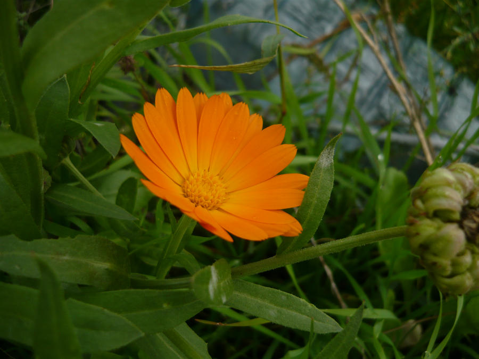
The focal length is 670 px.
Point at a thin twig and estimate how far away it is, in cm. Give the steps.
Position in the image: (331, 278)
Edges: (312, 238), (344, 308)
Span in pixels = √((344 − 312)² + (308 − 238)²) = 77 px
True span ≈ 2.5 cm
Distance from the camera = focal length × true span / span in pixels = 670 × 2.5 / 77 = 21.8 cm
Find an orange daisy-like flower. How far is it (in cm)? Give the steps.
Position in the image: (217, 165)
Edges: (134, 114), (300, 225)
Span in pixels = √((300 − 134)² + (225 − 114)²) = 200 px
True span ≈ 5.5 cm
Distance from the camera = focal length × true span / span in pixels = 670 × 5.5 / 200 = 18.4 cm
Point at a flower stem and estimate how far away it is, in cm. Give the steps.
Position in the image: (317, 251)
Edges: (231, 273), (405, 228)
Span in pixels = √((405 − 231)² + (273 − 228)²) = 180 px
True span ≈ 4.4 cm
Distance from the camera = focal length × true span / span in pixels = 670 × 4.4 / 180 = 16.4 cm
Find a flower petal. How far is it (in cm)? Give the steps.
Position in the image: (188, 127)
Edges: (183, 87), (193, 171)
Span in pixels = √((193 − 183)² + (171 − 87)²) = 85 px
True span ≈ 2.3 cm
Distance from the camera = focal length × true span / span in pixels = 670 × 2.3 / 85 = 18.1 cm
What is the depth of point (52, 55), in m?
0.14
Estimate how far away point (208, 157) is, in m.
0.19
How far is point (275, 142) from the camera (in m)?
0.18
